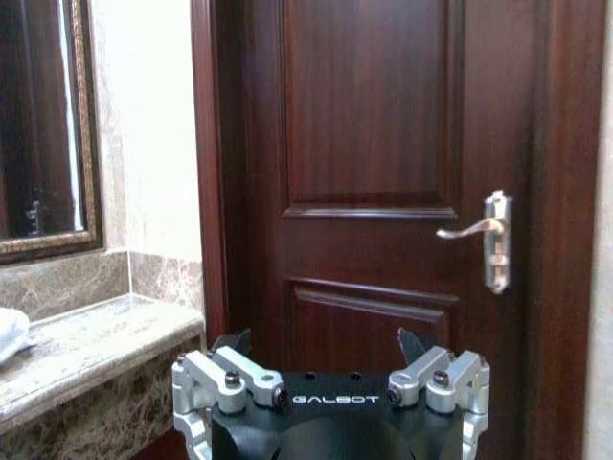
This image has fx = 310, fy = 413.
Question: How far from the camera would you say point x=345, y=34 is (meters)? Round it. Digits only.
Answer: 0.73

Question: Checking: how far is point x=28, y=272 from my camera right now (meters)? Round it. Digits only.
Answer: 0.83

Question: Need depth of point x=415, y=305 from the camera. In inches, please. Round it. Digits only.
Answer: 27

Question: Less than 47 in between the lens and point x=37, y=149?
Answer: Yes

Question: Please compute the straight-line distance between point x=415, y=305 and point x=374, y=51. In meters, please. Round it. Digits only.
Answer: 0.44

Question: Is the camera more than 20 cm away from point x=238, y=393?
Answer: No

